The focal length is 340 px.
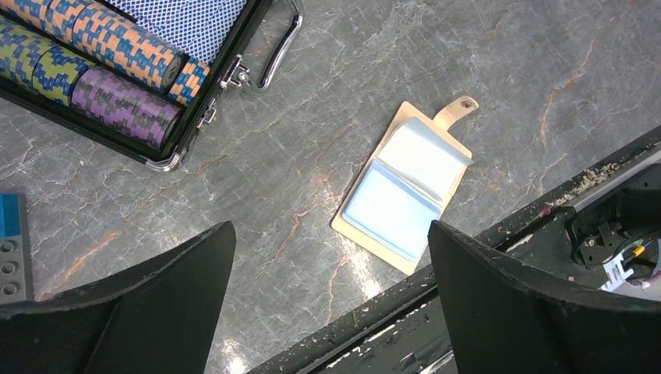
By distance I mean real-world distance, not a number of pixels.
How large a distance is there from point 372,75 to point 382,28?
0.055m

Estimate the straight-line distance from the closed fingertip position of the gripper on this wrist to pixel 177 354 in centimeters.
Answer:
7.5

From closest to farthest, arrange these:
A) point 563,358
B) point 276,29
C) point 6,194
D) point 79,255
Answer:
point 563,358
point 6,194
point 79,255
point 276,29

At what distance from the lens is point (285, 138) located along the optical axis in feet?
1.081

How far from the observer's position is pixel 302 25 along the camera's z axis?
0.339 m

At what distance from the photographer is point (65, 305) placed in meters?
0.062

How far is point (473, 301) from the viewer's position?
0.102 meters

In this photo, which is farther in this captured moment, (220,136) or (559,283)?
(220,136)

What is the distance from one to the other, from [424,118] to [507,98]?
0.125m

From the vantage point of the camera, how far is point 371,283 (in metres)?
0.349

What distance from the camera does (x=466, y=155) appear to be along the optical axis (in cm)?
38.4

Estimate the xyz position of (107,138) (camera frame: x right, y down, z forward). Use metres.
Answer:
(-0.177, -0.039, 0.259)

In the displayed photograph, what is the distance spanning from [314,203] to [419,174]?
0.117 meters

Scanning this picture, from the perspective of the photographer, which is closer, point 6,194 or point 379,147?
point 6,194

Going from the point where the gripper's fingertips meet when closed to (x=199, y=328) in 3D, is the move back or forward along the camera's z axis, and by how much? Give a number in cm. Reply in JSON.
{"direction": "back", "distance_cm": 4.0}

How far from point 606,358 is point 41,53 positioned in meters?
0.333

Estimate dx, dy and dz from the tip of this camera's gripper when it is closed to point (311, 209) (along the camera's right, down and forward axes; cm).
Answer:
(-2.2, 0.2, 18.4)

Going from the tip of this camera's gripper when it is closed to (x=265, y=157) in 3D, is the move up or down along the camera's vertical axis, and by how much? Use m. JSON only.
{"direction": "up", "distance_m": 0.048}

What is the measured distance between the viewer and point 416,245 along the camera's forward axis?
1.169ft

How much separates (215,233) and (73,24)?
9.12 inches

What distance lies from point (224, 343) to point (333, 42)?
31.1 cm

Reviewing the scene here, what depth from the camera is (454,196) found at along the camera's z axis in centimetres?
38.2

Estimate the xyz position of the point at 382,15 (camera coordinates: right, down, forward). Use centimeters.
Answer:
(5.0, -18.8, 36.6)

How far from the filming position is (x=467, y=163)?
36.7cm

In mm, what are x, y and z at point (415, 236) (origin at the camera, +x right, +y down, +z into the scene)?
(84, 50, 356)

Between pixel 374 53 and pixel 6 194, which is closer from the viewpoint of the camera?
pixel 6 194

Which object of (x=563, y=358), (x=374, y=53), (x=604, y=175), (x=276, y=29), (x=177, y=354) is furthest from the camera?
(x=604, y=175)
